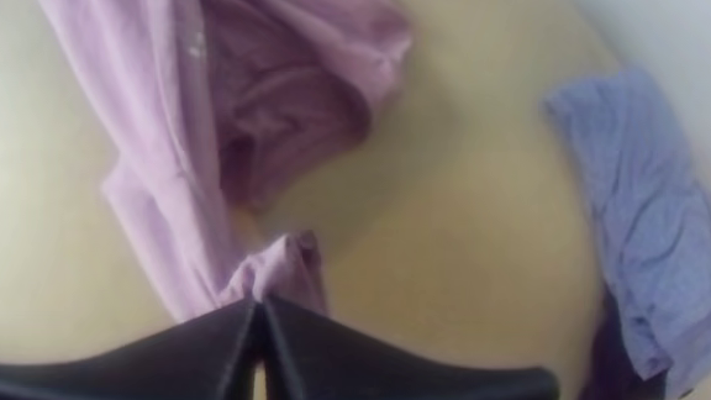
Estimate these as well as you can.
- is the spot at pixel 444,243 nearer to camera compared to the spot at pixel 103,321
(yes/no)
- no
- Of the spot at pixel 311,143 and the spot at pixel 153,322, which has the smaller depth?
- The spot at pixel 311,143 and the spot at pixel 153,322 differ in depth, and the closer of them is the spot at pixel 153,322.
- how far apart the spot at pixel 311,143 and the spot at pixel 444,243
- Between the spot at pixel 311,143 and the spot at pixel 444,243, the distance is 5 in.
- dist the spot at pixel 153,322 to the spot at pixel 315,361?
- The real-world distance between the spot at pixel 153,322 and the spot at pixel 315,361 is approximately 9 in.
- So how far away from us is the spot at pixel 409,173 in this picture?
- The distance from the camera to the spot at pixel 409,173 comes out to 12 in.
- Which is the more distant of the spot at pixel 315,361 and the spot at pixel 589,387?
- Comparing the spot at pixel 589,387 and the spot at pixel 315,361, the more distant object is the spot at pixel 589,387.
